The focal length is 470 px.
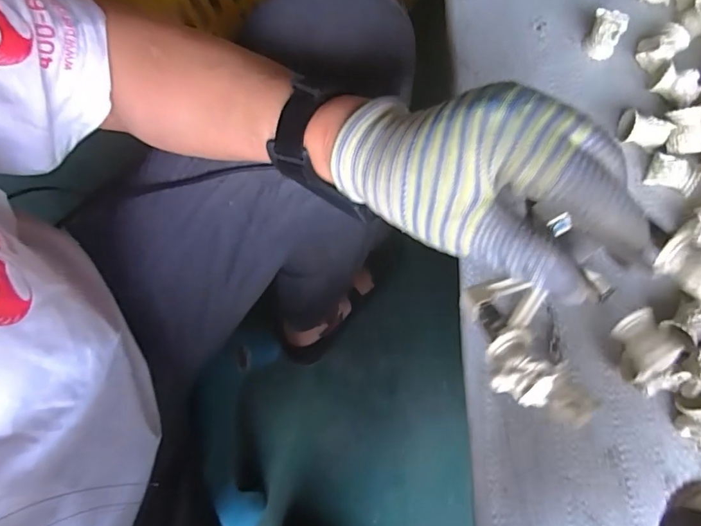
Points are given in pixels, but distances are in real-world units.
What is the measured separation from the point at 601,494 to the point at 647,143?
0.772 feet

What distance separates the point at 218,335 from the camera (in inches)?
18.79

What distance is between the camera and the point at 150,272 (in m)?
0.431

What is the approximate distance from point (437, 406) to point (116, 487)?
44.8cm

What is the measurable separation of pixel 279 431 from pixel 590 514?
0.521 m

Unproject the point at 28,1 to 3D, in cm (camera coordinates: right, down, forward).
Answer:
(-17.1, -14.1, 27.7)

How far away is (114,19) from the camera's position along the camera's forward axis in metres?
0.321

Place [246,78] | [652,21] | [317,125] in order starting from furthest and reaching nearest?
[652,21] > [246,78] > [317,125]

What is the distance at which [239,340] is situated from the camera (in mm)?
613

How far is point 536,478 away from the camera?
0.897 feet

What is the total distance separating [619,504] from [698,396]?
0.079 meters

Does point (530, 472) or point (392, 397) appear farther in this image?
point (392, 397)

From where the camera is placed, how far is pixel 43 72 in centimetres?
29.1

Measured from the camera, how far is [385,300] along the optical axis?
706 millimetres

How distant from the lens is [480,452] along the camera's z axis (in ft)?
0.930

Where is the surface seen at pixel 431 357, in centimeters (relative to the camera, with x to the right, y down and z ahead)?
(12.0, 13.5, 66.7)

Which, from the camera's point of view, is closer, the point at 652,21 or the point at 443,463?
the point at 652,21

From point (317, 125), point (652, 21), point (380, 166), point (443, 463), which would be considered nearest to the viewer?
point (380, 166)

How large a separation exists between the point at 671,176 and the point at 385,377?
482 millimetres

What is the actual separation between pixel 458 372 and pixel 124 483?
0.447 metres

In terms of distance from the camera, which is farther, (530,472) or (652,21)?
(652,21)

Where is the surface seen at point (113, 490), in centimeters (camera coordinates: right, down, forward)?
(-14.0, 13.7, 30.6)

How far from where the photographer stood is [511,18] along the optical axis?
0.357m
